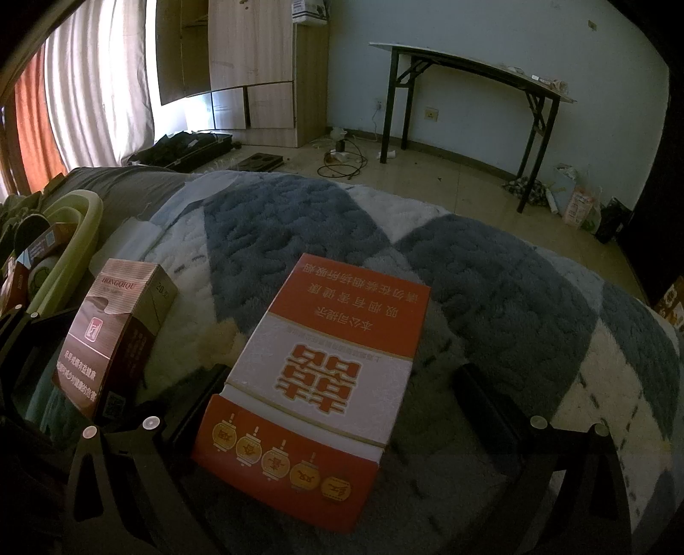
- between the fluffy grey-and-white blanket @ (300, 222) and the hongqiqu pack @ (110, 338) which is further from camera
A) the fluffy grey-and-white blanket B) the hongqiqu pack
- A) the fluffy grey-and-white blanket
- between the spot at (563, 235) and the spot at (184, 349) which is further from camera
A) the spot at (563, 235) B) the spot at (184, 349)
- A) the spot at (563, 235)
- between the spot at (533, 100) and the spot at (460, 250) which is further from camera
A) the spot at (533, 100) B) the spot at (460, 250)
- A) the spot at (533, 100)
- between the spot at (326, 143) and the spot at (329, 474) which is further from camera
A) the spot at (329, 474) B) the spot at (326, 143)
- B) the spot at (326, 143)
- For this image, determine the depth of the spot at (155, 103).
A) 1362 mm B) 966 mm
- A) 1362 mm
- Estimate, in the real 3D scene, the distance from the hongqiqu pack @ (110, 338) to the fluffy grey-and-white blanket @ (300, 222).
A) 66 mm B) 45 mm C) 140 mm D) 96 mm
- C) 140 mm
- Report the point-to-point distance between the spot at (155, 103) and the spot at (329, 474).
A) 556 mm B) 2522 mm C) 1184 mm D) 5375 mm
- B) 2522 mm
